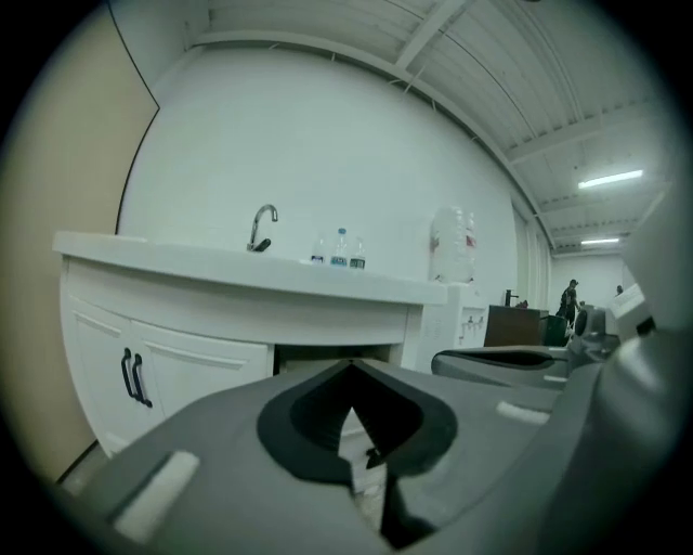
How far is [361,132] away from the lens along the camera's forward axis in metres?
0.847

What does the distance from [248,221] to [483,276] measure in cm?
179.9

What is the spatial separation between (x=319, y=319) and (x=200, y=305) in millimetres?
212

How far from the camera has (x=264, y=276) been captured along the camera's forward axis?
0.715 feet

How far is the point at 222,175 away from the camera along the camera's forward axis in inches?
23.31

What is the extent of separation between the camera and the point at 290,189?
70.4 cm

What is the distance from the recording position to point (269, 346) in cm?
26.0

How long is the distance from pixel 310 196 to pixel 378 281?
0.652 m

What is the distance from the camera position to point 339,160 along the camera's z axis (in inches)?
31.14

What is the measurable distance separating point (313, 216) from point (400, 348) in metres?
0.661

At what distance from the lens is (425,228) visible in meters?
0.982

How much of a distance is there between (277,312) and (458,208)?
3.568 feet

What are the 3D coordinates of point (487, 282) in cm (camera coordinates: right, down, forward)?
(132.7, 4.4, 127.7)

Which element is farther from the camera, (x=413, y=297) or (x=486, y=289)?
(x=486, y=289)

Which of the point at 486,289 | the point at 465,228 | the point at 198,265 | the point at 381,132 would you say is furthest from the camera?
the point at 486,289

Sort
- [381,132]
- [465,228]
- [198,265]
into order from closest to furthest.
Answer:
[198,265] → [465,228] → [381,132]

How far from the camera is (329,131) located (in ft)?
2.547

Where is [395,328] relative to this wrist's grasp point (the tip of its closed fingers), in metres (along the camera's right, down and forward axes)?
(0.100, 0.064, 0.245)

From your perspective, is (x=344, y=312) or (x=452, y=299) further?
(x=452, y=299)

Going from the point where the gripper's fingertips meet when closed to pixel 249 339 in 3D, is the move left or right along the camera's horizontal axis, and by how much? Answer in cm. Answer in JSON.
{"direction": "left", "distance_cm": 17.8}

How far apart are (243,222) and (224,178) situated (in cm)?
26.2

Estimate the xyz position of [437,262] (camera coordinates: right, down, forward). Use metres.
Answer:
(0.549, -0.091, 0.923)

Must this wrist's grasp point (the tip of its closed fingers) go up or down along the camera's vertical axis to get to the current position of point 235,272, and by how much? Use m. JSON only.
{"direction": "up", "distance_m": 0.061}

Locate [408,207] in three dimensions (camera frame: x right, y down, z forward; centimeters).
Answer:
(37.8, -43.8, 94.1)

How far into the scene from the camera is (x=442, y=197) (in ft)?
3.497

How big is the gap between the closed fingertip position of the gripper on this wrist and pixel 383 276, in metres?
0.190

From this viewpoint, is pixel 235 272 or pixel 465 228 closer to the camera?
pixel 235 272
